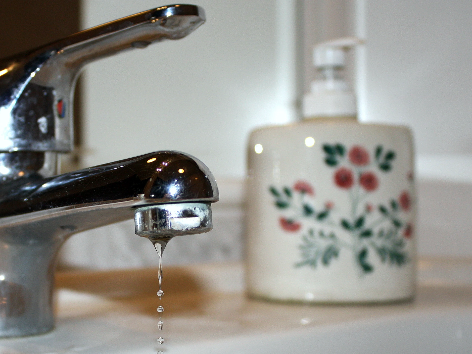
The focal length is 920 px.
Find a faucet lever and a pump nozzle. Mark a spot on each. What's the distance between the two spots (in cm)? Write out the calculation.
Faucet lever: pixel (43, 85), depth ≈ 42.8 cm
Pump nozzle: pixel (330, 81), depth ≈ 54.7 cm
Difference in the image plane ≈ 15.3 cm
Depth difference = 54.7 − 42.8 = 11.9 cm
Straight-line distance = √(difference in the image plane² + depth difference²) = √(15.3² + 11.9²) = 19.4 cm
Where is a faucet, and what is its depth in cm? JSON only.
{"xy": [31, 186], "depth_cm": 40.5}
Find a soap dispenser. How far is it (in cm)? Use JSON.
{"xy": [330, 199], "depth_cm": 52.3}
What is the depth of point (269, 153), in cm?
53.8
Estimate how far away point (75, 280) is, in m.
0.554
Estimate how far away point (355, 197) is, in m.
0.525
